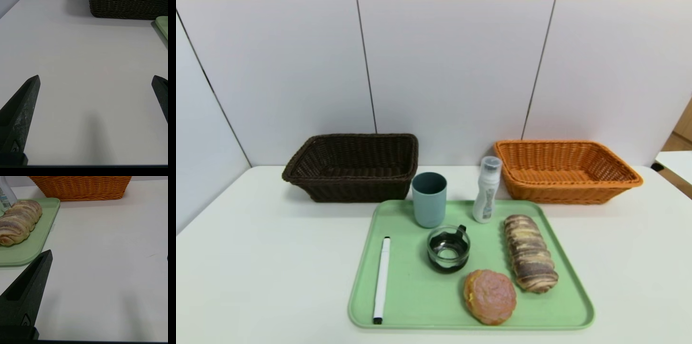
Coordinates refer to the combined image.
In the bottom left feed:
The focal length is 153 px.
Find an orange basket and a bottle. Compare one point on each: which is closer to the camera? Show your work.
Orange basket: at (81, 186), depth ≈ 42.2 cm
Bottle: at (2, 193), depth ≈ 37.1 cm
Depths: 37.1 < 42.2
Closer to the camera: bottle
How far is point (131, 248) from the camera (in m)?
0.28
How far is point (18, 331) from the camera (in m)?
0.06
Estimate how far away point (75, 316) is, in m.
0.18
